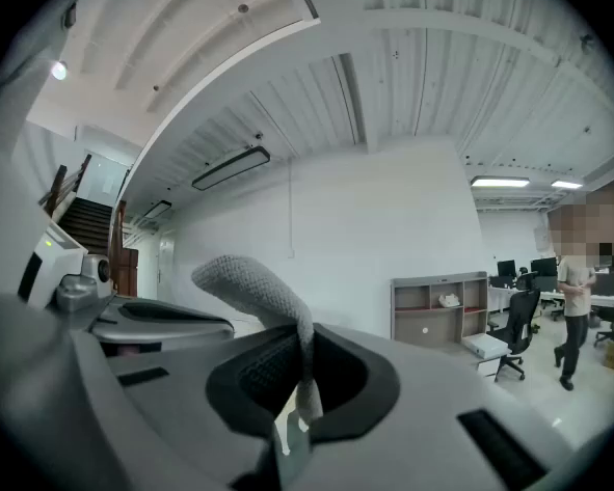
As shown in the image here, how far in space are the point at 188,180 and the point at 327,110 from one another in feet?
8.051

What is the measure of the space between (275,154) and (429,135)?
1950 millimetres

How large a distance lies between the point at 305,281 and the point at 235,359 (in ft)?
5.345

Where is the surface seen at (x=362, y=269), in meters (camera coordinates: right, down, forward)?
(0.527, 0.229, 1.445)

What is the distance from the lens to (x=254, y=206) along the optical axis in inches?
83.89

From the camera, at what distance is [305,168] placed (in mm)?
1887

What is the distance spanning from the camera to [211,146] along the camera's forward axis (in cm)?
162.8

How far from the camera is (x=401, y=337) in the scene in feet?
3.896

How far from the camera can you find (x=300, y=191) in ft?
6.090

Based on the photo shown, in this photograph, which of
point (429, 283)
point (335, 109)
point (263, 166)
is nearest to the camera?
point (429, 283)

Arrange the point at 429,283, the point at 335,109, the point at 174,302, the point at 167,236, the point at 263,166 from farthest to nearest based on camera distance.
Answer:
1. the point at 167,236
2. the point at 174,302
3. the point at 263,166
4. the point at 335,109
5. the point at 429,283

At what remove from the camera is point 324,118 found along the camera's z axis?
1399 millimetres

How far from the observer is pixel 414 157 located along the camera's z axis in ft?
4.534

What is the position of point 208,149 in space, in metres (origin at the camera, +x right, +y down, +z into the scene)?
(-1.292, -1.254, 1.663)

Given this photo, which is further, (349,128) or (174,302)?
(174,302)

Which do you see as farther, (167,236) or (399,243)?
(167,236)

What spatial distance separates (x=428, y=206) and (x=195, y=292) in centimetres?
361.7

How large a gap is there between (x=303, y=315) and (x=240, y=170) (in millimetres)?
1918

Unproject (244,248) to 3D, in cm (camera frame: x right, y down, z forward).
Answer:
(-85.8, 4.3, 206.8)

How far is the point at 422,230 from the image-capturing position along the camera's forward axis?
127.2 cm

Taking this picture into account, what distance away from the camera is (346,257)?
1.520 metres

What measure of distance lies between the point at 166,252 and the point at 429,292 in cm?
508.9

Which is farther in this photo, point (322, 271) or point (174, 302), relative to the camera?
point (174, 302)
